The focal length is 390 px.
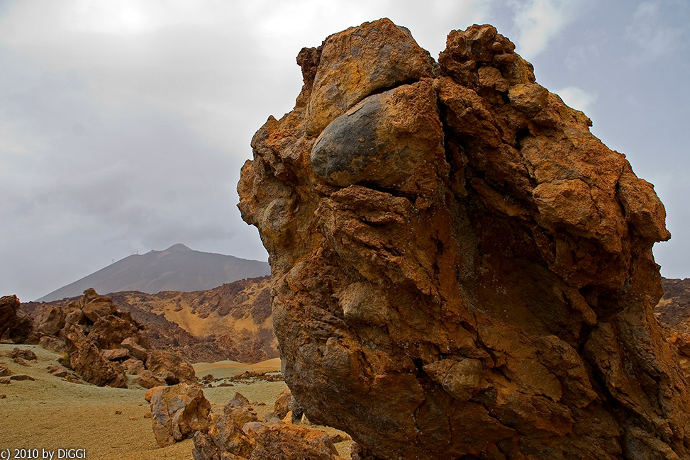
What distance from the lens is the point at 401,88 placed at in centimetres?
438

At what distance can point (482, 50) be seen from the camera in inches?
190

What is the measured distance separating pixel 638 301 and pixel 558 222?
1580 millimetres

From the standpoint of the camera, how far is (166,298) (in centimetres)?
5967

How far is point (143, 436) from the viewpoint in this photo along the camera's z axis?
9.57 m

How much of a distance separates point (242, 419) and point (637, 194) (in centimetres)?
725

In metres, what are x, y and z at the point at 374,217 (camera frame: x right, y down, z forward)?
(0.33, -0.14, 4.38)

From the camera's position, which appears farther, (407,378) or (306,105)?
(306,105)

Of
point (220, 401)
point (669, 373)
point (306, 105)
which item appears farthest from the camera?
point (220, 401)

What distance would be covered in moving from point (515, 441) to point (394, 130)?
399 cm

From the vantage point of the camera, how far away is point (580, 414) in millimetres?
4592

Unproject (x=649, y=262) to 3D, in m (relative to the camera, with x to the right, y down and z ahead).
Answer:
(3.55, 0.38, 4.55)

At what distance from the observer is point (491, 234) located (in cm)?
498

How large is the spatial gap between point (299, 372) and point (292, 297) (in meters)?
1.01

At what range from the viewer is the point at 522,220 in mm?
4591

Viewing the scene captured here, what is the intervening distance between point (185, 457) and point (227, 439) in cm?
211

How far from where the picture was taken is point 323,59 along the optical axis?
5516mm

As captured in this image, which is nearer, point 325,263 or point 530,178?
point 530,178

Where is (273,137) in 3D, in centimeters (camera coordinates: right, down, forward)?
(-110, -142, 601)

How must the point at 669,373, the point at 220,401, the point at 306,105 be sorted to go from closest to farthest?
1. the point at 669,373
2. the point at 306,105
3. the point at 220,401

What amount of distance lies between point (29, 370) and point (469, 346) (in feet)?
62.3

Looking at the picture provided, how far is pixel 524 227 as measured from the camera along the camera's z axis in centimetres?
471

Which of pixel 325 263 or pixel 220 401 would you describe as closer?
pixel 325 263
